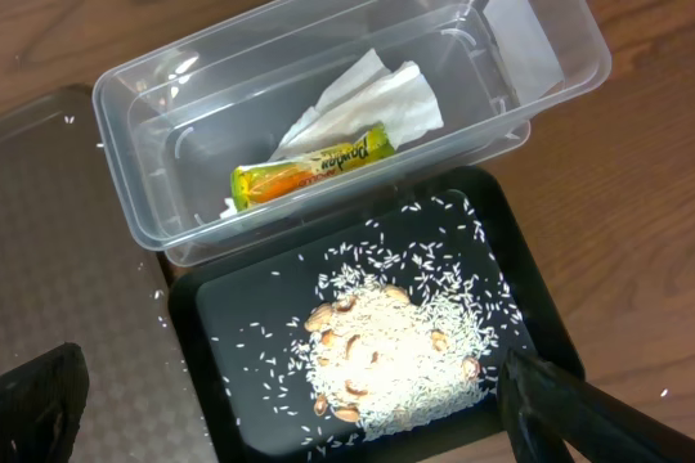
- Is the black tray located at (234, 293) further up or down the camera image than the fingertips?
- Up
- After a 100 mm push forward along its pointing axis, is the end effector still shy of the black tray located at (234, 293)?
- Yes
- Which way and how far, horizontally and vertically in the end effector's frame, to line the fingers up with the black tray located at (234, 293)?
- 46 mm to the left; 126 mm down
